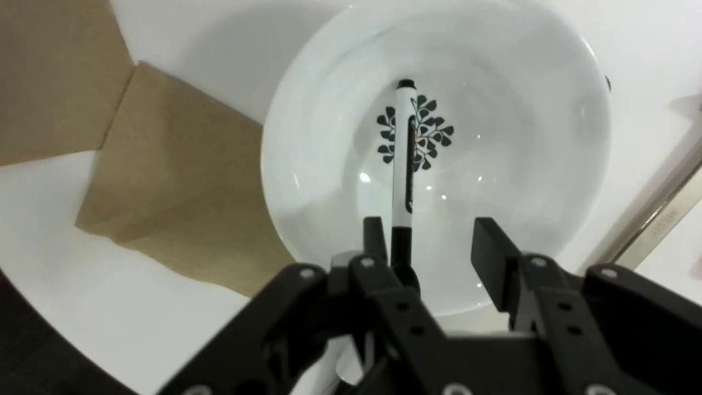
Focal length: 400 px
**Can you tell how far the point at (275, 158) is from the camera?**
Estimated at 0.156 metres.

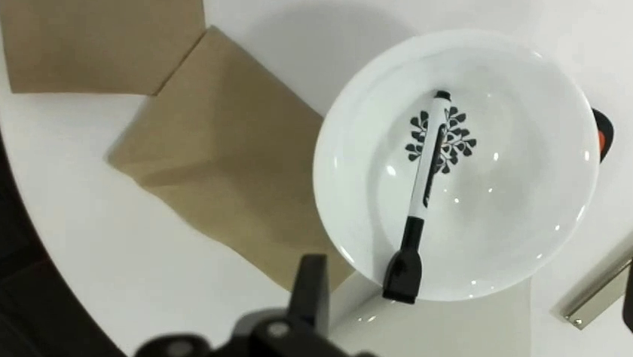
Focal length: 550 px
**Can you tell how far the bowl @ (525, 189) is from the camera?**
Estimated at 0.317 metres.

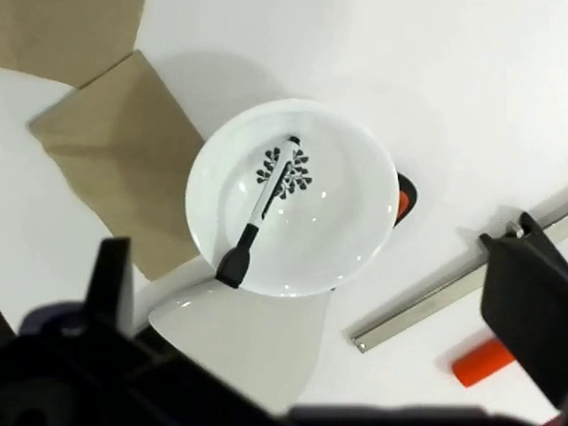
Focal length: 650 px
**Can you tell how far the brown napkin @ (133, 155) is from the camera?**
Estimated at 0.489 metres.

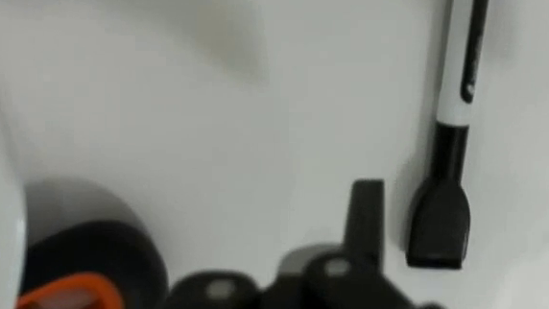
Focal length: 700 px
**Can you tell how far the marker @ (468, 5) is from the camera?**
Estimated at 0.200 metres.

